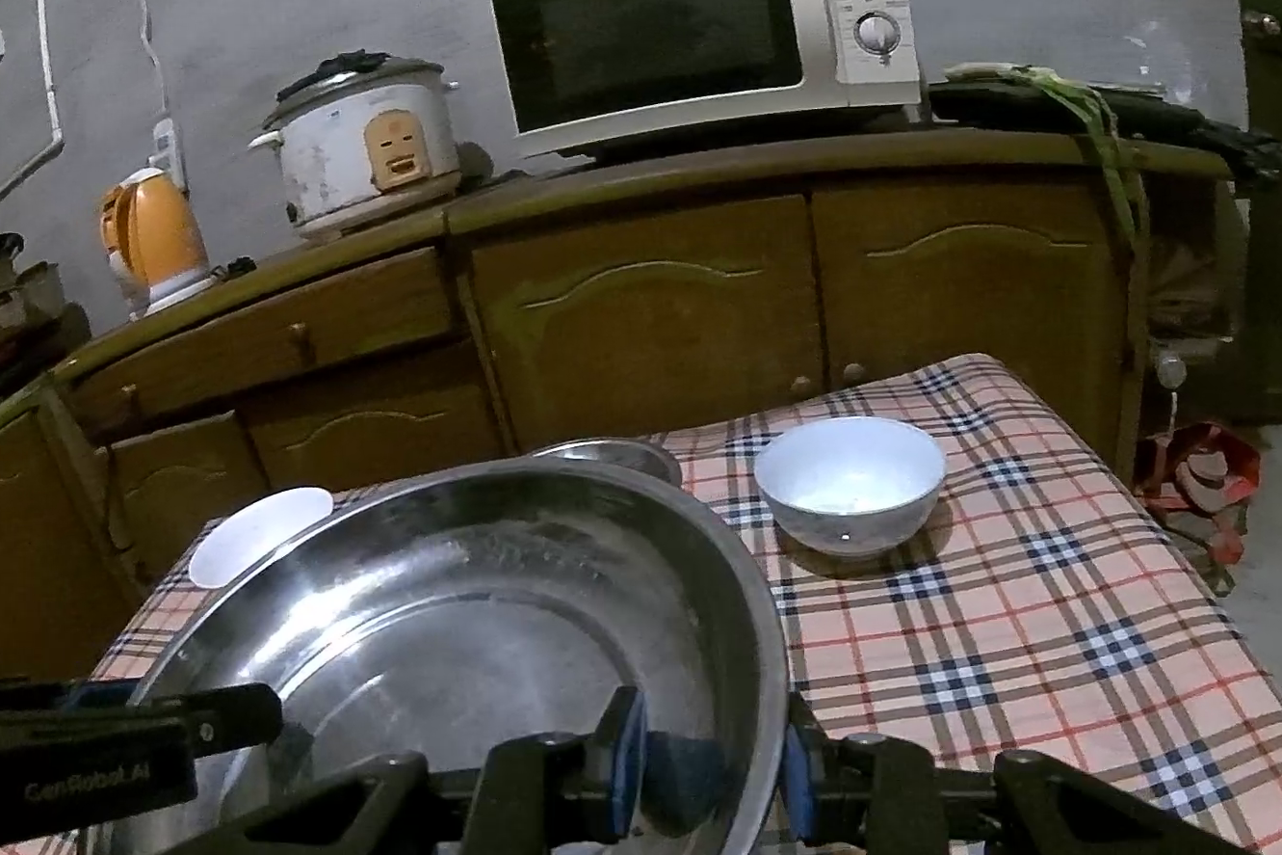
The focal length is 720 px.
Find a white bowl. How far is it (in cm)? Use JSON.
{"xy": [849, 485], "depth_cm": 51.6}
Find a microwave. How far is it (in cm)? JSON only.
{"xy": [720, 19], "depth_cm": 63.6}
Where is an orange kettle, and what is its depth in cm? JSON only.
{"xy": [153, 241], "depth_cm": 80.2}
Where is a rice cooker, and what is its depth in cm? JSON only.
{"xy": [361, 137], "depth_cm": 77.7}
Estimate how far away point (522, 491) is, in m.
0.215
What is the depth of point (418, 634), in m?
0.209
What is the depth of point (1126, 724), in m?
0.321
